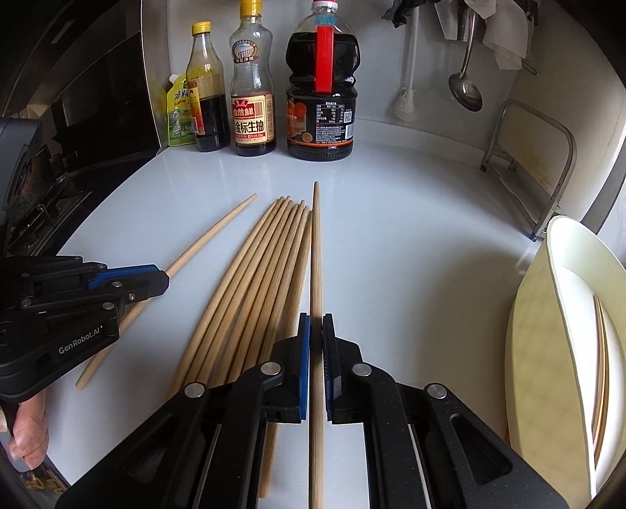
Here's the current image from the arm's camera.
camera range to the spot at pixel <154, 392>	12 cm
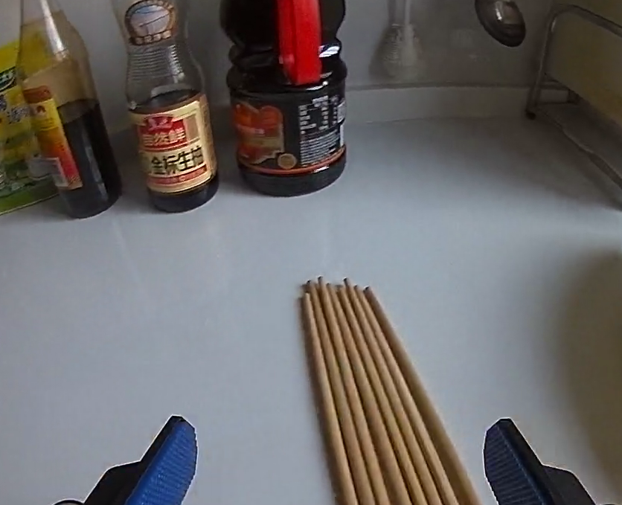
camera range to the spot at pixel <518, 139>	48 cm
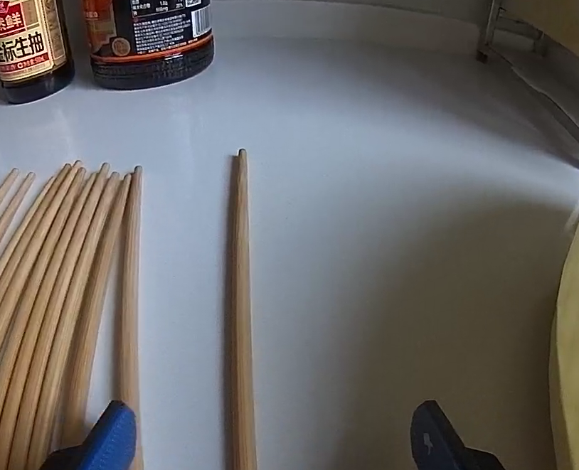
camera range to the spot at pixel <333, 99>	30 cm
